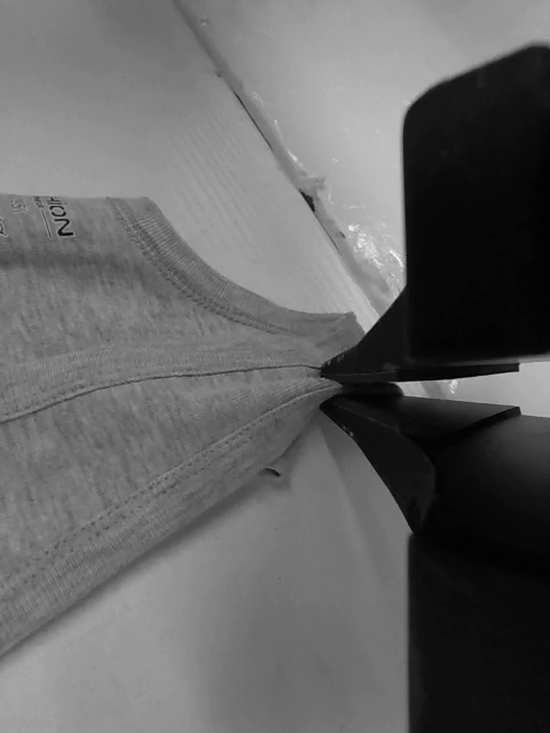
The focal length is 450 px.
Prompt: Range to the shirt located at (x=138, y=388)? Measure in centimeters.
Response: 12.8 centimeters

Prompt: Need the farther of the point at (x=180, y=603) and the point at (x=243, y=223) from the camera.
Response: the point at (x=243, y=223)

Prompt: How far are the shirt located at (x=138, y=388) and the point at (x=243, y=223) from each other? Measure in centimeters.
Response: 8.5 centimeters

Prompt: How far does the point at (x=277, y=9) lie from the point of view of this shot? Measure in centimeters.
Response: 25.0 centimeters

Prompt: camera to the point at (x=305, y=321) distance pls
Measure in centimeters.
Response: 16.2 centimeters

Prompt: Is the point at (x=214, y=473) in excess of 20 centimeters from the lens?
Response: no

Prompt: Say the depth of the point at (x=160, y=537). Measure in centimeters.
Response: 11.5 centimeters

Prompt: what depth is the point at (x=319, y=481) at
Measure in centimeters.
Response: 14.3 centimeters

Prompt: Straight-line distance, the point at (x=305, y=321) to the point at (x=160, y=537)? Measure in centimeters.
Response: 8.7 centimeters

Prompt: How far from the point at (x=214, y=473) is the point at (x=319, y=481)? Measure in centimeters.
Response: 3.6 centimeters

